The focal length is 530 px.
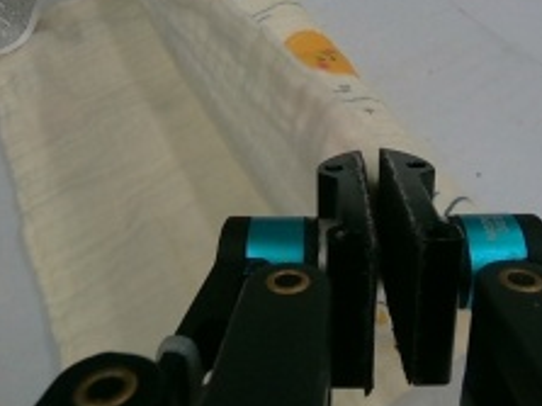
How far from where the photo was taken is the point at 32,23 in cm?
30.4

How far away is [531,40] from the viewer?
24.8 centimetres

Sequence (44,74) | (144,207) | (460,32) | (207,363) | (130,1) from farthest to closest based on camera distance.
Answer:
(130,1) → (44,74) → (460,32) → (144,207) → (207,363)

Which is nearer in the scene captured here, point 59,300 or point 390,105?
point 59,300

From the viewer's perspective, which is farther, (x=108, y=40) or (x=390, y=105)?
(x=108, y=40)

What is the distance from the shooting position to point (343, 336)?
80 mm

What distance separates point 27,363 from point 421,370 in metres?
0.159

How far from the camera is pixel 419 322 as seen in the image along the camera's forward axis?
0.261ft

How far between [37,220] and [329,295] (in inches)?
7.68

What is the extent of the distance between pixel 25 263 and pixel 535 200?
0.664ft

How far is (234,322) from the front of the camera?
6.4cm

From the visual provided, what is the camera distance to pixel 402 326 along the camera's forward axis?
86mm

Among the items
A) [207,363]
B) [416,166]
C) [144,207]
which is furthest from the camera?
[144,207]

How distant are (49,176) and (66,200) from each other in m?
0.019

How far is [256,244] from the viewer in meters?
0.086

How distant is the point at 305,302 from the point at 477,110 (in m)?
0.190

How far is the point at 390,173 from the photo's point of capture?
98 mm

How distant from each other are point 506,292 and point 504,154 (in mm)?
163

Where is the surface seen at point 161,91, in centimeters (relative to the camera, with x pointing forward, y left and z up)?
(26.8, 5.4, 5.6)

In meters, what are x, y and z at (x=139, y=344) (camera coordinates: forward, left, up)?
(0.191, 0.045, -0.049)

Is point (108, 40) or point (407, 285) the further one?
point (108, 40)

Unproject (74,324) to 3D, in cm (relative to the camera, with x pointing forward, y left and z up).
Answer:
(20.0, 7.1, -4.4)

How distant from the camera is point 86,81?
0.281 metres
